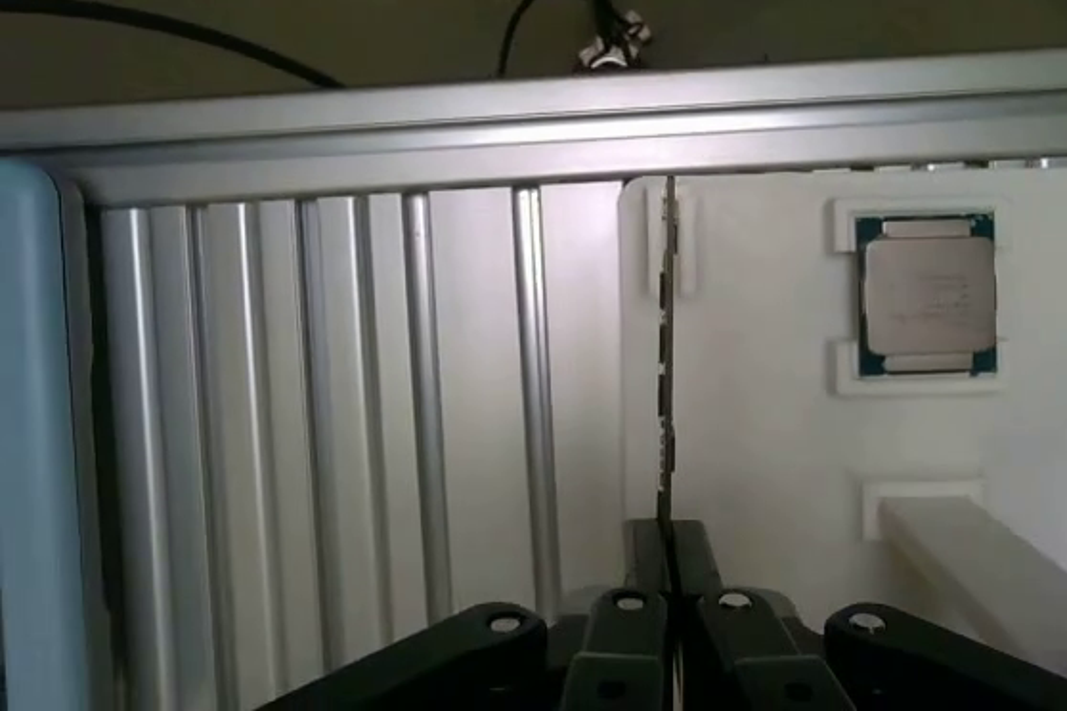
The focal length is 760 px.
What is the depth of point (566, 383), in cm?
26.6
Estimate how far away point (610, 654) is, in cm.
9.1
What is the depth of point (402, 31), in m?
1.13
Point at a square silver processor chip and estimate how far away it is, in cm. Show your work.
Location: (928, 272)
Endpoints: (929, 220), (929, 371)
Size in pixels = 371 − 220 = 151 px
Real size ≈ 4.9 cm
Depth = focal length × real size / size in pixels = 760 × 4.9 / 151 = 24.7 cm
